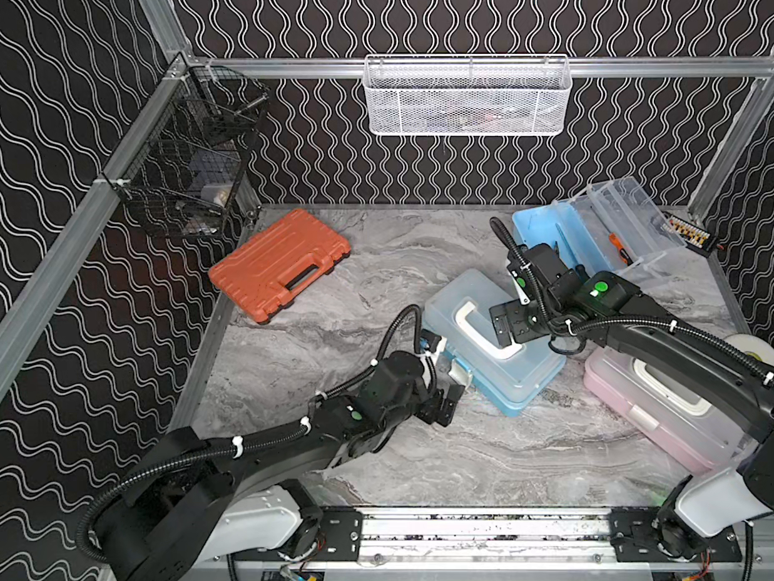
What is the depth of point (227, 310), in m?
1.033
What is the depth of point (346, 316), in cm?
102.1
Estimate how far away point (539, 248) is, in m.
0.613
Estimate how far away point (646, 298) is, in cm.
54.8
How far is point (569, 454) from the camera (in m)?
0.846
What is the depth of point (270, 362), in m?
0.957
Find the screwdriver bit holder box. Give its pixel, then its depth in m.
(686, 231), 1.151 m
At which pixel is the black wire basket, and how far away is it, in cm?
(193, 188), 86.1 cm
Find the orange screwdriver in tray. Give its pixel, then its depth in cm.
(616, 240), 102.8 cm
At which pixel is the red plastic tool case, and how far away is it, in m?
(276, 267), 1.040 m
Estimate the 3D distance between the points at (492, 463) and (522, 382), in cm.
16.7
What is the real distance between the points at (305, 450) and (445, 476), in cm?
35.6
